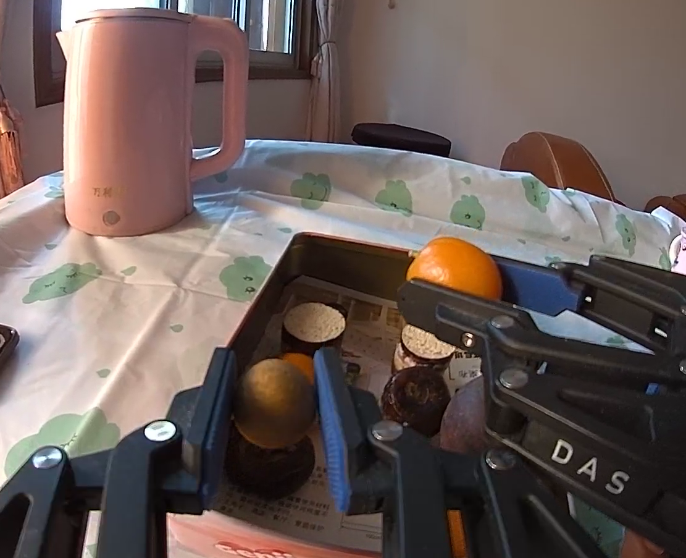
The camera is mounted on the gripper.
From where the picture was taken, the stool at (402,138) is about 1982 millimetres away.
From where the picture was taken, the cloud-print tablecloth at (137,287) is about 245 millimetres away.
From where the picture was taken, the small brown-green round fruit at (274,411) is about 100 millimetres away.
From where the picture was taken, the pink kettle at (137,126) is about 273 millimetres away.
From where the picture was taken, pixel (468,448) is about 139 millimetres away.
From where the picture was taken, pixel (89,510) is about 56 millimetres away.
